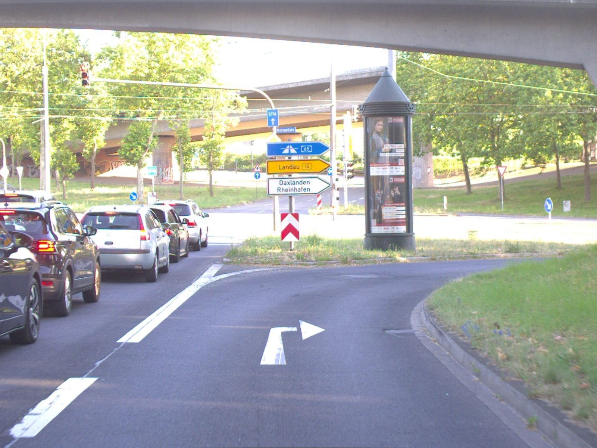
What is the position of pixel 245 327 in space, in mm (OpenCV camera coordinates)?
(-634, 1235, 15381)

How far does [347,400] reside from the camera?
9664mm

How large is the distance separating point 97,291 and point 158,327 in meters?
4.70

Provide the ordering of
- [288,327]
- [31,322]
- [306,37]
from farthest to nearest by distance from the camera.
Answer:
1. [306,37]
2. [288,327]
3. [31,322]

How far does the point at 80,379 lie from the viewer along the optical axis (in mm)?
10574

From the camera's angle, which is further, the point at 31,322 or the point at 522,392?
the point at 31,322

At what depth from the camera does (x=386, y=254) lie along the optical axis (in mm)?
34294

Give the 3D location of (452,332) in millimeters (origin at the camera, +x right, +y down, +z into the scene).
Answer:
(1639, 1148, 13606)

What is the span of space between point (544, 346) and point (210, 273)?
1548 centimetres

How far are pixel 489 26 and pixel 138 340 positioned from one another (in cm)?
1703

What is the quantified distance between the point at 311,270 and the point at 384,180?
9837 millimetres

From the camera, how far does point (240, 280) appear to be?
2495 cm

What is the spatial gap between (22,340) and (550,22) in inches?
702

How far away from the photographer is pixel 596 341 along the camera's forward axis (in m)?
12.0

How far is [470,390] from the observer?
10.3m

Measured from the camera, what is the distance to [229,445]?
769 centimetres

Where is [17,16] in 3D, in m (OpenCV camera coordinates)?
(-7.00, -5.12, 31.76)

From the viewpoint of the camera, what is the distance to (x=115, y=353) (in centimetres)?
1245

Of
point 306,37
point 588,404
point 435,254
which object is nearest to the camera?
point 588,404

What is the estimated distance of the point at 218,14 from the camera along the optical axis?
99.5 feet

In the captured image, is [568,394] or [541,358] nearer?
[568,394]

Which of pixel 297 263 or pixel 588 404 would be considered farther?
pixel 297 263

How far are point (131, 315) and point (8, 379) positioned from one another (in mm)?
6160
